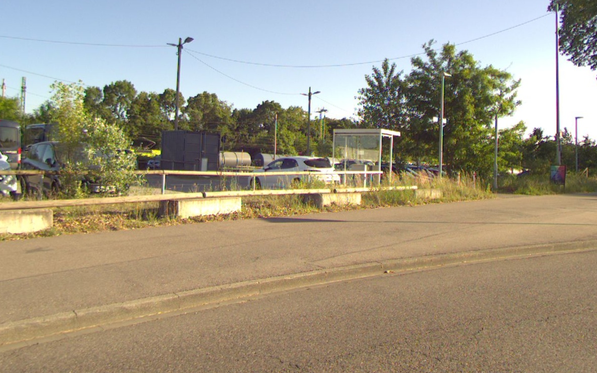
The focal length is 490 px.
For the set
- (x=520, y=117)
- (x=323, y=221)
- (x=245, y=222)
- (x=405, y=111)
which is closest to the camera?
(x=245, y=222)

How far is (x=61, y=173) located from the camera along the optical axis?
10.9 meters

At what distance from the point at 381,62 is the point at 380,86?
4.28 feet

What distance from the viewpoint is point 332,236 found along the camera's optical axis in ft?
27.0

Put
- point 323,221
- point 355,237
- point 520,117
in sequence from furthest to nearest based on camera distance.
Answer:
point 520,117 > point 323,221 > point 355,237

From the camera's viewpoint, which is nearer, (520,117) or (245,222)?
(245,222)

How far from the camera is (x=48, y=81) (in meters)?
10.6

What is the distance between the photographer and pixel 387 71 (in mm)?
23953

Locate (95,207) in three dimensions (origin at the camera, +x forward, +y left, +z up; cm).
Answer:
(930, 390, -38)

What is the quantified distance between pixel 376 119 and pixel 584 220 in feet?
42.0

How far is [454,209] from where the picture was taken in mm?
12473

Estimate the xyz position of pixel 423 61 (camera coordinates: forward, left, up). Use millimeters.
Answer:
(23785, -6058, 5837)

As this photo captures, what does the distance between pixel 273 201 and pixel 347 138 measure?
1468cm

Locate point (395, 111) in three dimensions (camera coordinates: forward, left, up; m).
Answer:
(23.38, -4.60, 3.43)

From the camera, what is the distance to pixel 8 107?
3762 centimetres

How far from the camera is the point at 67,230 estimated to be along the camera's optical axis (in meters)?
7.78

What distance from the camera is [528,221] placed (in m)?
10.8

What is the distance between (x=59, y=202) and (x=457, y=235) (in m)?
7.34

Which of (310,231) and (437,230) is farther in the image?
(437,230)

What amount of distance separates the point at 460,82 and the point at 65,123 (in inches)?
709

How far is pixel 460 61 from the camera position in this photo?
24611mm

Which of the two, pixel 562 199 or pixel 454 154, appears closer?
pixel 562 199

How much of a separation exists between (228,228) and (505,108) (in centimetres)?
2131
